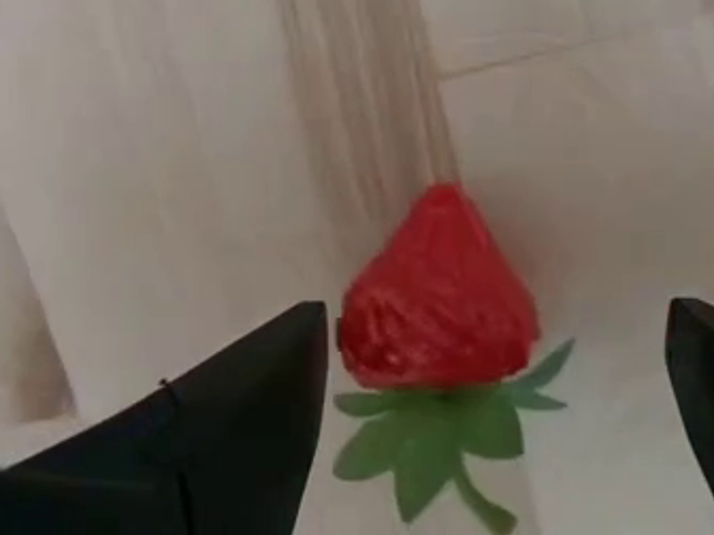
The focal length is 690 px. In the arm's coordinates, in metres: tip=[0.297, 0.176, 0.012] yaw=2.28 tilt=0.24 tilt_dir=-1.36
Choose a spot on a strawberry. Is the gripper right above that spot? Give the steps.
Strawberry: at (435, 297)
Going straight down, the gripper lands at: (496, 327)
Gap right in the picture ≈ -0.008 m
Gap up in the picture ≈ 0.007 m
Picture right, in the arm's axes = (cos(yaw), sin(yaw)) = (cos(2.28), sin(2.28)) = (-0.651, 0.759)
Picture up, in the arm's axes = (-sin(yaw), cos(yaw)) = (-0.759, -0.651)
Move = gap right × picture right + gap up × picture up = -0.008 × (-0.651, 0.759) + 0.007 × (-0.759, -0.651) = (0.000, -0.011) m
New position = tip + move = (0.297, 0.176) + (0.000, -0.011) = (0.297, 0.165) m
Distance to move = √(0.000² + (-0.011)²) = 0.011 m
Lined up (within 0.02 m)? 0.011 < 0.02, so yes
